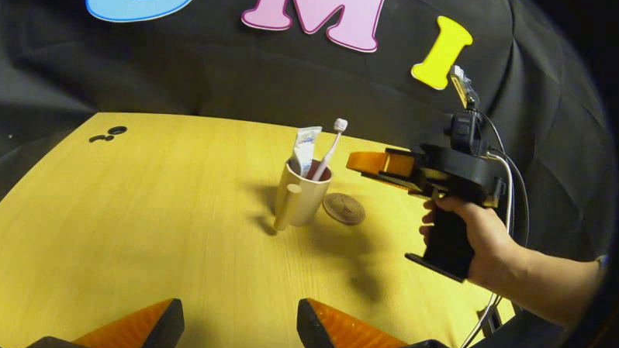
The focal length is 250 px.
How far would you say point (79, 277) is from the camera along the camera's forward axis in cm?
18.6

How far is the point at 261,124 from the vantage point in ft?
2.362

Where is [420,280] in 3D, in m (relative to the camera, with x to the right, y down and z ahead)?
(0.217, 0.207, 0.388)

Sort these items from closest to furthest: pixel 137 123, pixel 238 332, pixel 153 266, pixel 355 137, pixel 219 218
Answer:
pixel 238 332
pixel 153 266
pixel 219 218
pixel 137 123
pixel 355 137

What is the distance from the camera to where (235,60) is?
1.800 ft

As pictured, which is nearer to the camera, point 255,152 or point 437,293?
point 437,293

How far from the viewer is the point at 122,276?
0.220m

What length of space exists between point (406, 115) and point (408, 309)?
0.651 metres

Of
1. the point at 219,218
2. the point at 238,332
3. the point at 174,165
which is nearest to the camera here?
the point at 238,332

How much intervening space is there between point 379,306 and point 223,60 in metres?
0.672

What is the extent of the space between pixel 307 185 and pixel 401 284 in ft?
0.823

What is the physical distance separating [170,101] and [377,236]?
644mm

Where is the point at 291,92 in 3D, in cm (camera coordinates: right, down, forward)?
(-4.0, -25.5, 65.4)

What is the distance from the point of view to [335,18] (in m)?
0.509

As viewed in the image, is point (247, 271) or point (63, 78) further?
point (63, 78)

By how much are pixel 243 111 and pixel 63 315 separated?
0.677 metres

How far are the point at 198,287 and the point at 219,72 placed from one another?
0.564m

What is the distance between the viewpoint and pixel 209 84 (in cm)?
58.4

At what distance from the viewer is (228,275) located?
0.287 metres

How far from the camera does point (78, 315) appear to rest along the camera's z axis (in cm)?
14.5

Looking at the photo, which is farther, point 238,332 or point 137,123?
point 137,123

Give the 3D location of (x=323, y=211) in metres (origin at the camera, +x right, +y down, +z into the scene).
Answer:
(0.029, 0.079, 0.465)

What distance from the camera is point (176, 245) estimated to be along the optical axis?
0.295 meters
